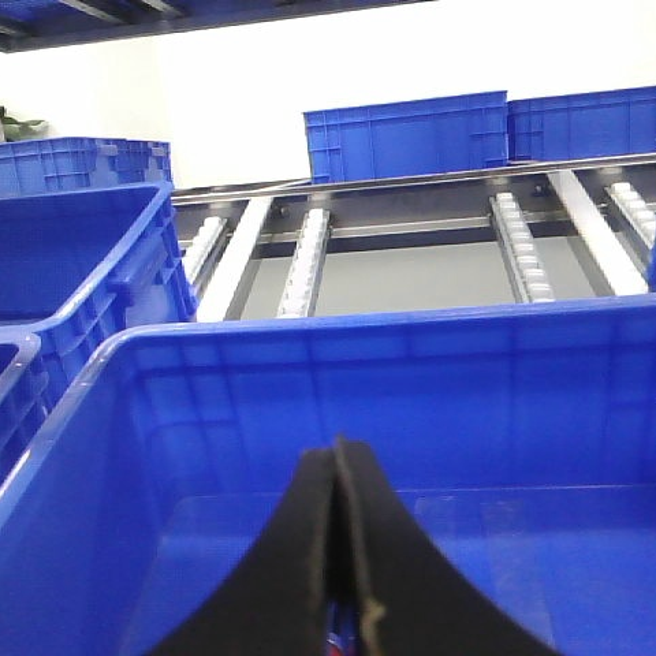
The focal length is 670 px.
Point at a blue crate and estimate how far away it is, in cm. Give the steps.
Location: (438, 135)
Opposite edges: (309, 149), (505, 128)
Size in the image = √((505 - 309)² + (149 - 128)²) = 197 px
True size ≈ 42.1 cm
Depth = focal length × true size / size in the image = 670 × 42.1 / 197 = 143.2 cm
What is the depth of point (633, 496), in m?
0.51
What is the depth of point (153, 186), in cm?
77.2
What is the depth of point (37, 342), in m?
0.49
